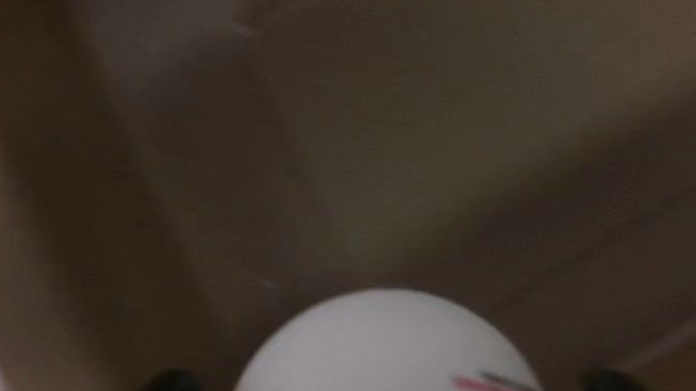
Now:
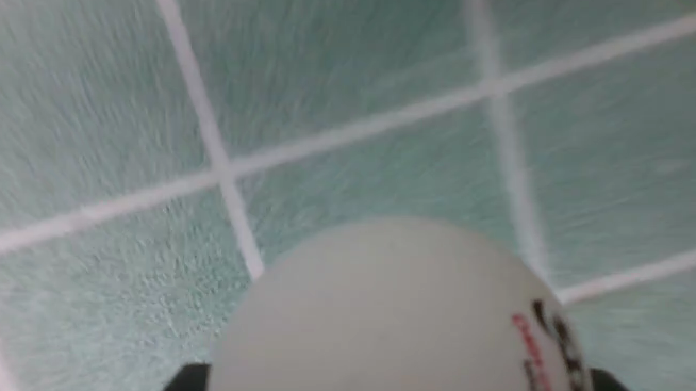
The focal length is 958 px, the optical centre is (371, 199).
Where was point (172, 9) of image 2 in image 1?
out of view
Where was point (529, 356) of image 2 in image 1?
moved
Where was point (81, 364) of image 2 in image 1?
out of view
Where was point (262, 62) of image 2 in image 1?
out of view
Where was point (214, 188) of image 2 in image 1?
out of view
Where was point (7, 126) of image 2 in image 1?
out of view
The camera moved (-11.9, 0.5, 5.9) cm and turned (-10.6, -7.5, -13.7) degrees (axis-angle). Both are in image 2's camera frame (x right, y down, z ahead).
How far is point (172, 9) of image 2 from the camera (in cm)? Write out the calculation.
In image 1: out of view, so can't triangulate
Estimated depth ≈ 15.8 cm
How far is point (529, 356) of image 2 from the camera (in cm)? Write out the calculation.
In image 1: it moved, so can't triangulate
Estimated depth ≈ 9.0 cm
